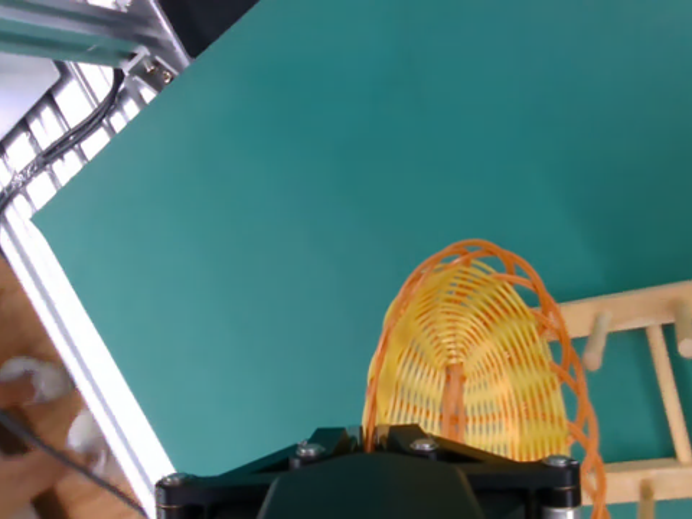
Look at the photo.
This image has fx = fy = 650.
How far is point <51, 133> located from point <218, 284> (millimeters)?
roughly 217 millimeters
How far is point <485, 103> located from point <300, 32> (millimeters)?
roughly 146 millimeters
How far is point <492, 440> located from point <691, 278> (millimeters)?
roughly 207 millimeters
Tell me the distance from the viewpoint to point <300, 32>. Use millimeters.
Estimated at 473 millimeters.
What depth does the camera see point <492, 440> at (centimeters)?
25.7 centimeters from the camera.
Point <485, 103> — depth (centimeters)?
Looks like 42.4 centimeters.
